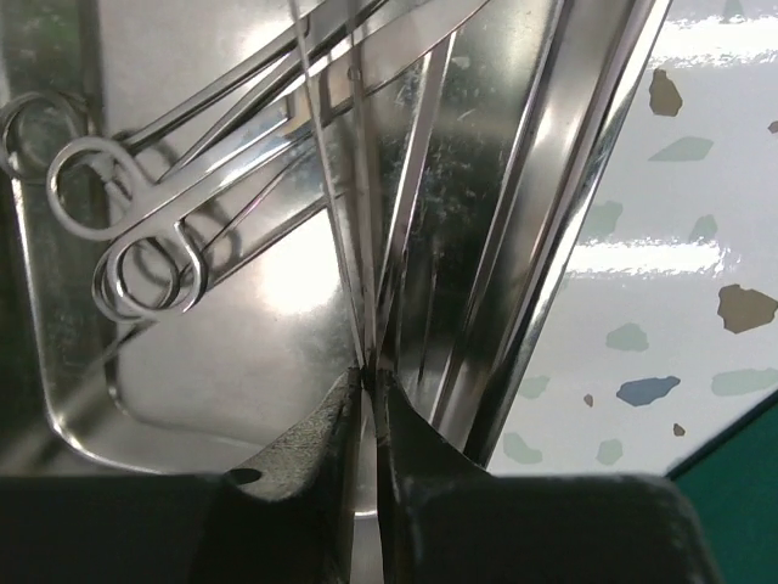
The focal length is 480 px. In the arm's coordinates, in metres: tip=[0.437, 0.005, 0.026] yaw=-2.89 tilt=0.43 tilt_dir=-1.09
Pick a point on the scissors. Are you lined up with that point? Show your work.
Scissors: at (163, 203)
Spot straight below the gripper: (373, 363)
Error right in the image ≈ -0.060 m
Error up in the image ≈ 0.051 m
Image right, in the arm's axes = (cos(yaw), sin(yaw)) = (cos(-2.89), sin(-2.89)) = (-0.969, -0.249)
Image up, in the arm's axes = (-sin(yaw), cos(yaw)) = (0.249, -0.969)
Move = error right * image right + error up * image up = -0.060 * (-0.969, -0.249) + 0.051 * (0.249, -0.969) = (0.071, -0.034) m
Target = tip + move = (0.437, 0.005) + (0.071, -0.034) = (0.508, -0.029) m
Length of the move = sqrt(0.071^2 + (-0.034)^2) = 0.079 m
Lined up (within 0.02 m)? 0.079 >= 0.02, so no
